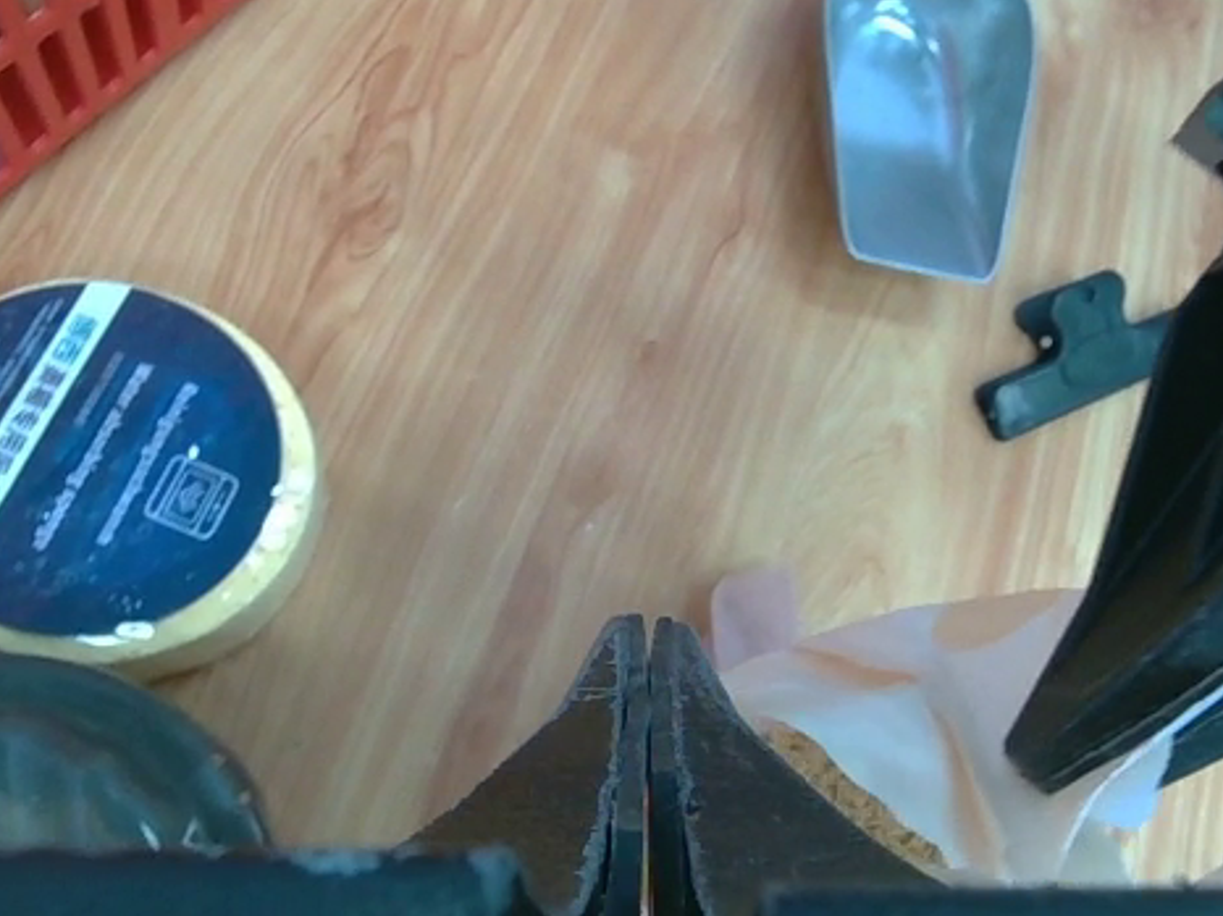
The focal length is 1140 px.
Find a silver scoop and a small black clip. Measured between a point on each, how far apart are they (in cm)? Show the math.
Silver scoop: pixel (927, 14), depth ≈ 42.1 cm
Small black clip: pixel (1098, 350), depth ≈ 40.9 cm
Gap in the image plane ≈ 14.0 cm
Depth gap = 42.1 - 40.9 = 1.2 cm
Distance = √(gap in the image plane² + depth gap²) = √(14.0² + 1.2²) = 14.1 cm
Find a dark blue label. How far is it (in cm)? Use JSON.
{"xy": [77, 450], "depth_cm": 28.5}
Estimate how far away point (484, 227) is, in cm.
37.4
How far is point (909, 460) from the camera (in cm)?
39.0
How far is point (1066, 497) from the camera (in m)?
0.401
